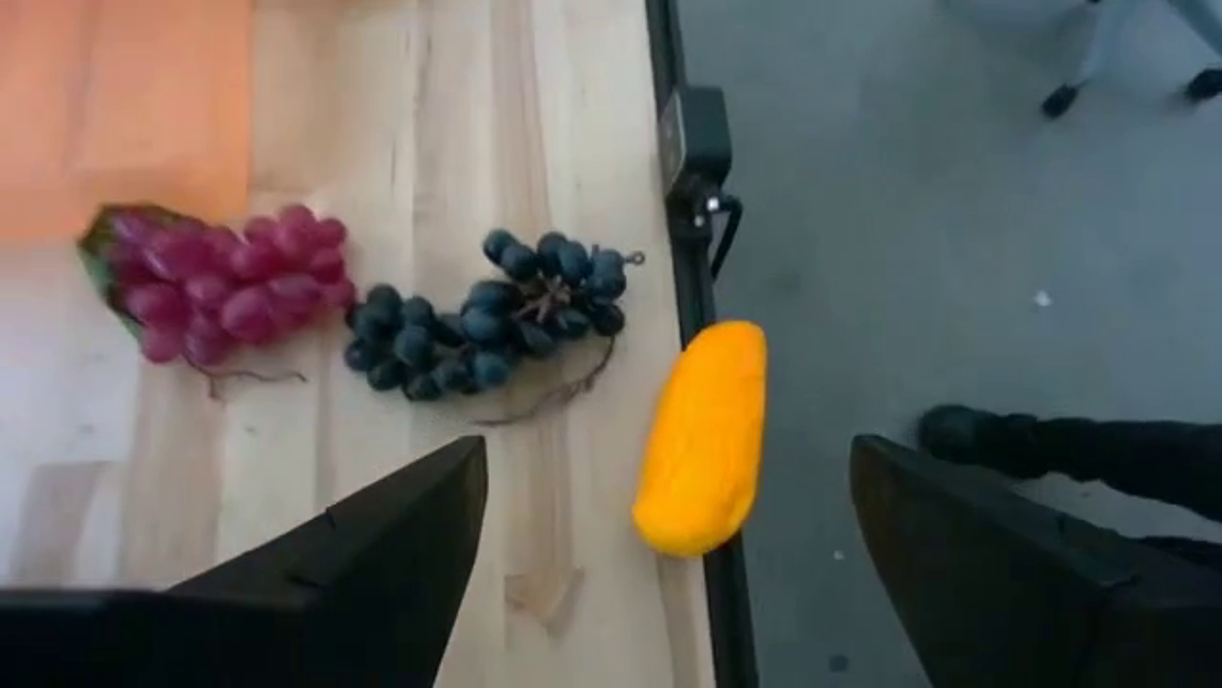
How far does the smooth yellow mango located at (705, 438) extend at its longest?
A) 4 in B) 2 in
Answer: A) 4 in
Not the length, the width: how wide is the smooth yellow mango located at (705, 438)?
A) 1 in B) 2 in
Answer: B) 2 in
